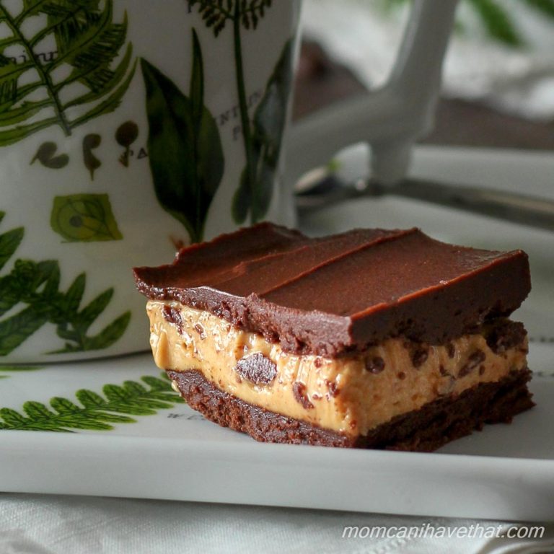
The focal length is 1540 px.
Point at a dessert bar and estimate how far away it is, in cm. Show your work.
Pixel: (343, 336)
Opposite edges: (152, 322), (524, 348)
Apparent size = sqrt((524 - 152)^2 + (348 - 322)^2) = 373 px
Physical size: about 6.0 cm
Depth = focal length * physical size / apparent size = 1540 * 6.0 / 373 = 24.8 cm
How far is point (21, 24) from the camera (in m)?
0.26
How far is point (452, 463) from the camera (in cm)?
22.5
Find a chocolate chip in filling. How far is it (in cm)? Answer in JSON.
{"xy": [257, 368], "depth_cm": 24.8}
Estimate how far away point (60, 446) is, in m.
0.23
